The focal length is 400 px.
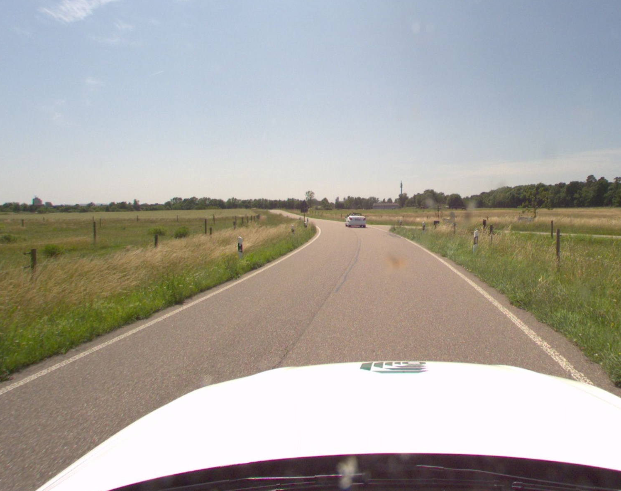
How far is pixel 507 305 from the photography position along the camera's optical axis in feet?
20.6

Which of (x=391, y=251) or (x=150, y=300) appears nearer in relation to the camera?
(x=150, y=300)

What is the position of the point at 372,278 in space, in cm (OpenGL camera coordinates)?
(157, -80, -989)

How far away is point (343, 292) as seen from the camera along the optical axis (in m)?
8.28

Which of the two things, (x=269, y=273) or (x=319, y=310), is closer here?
(x=319, y=310)

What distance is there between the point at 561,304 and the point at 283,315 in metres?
4.27

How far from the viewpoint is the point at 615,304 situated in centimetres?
527

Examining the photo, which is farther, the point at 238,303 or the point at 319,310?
the point at 238,303

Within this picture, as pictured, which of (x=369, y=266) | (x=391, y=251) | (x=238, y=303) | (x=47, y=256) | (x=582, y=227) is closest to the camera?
(x=238, y=303)

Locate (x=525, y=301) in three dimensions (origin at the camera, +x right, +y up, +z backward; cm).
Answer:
(335, -89, -585)

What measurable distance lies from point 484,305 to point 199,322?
460 centimetres

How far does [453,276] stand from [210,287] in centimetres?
574

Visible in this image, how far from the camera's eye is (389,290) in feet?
26.9

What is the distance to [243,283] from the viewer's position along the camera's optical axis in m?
10.9

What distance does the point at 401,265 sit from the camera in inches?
481

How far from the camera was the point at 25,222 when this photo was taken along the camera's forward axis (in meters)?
81.8

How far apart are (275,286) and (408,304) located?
395cm

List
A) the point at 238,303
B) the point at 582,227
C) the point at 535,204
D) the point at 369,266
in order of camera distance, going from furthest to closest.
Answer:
the point at 535,204, the point at 582,227, the point at 369,266, the point at 238,303

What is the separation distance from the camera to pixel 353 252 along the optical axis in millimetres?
16792

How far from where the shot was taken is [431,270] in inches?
424

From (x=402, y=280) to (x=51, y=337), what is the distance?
6.36m

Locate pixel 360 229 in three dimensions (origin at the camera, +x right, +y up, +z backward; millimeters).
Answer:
(4893, 1483, -37731)

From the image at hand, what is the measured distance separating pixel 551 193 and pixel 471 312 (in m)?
33.1
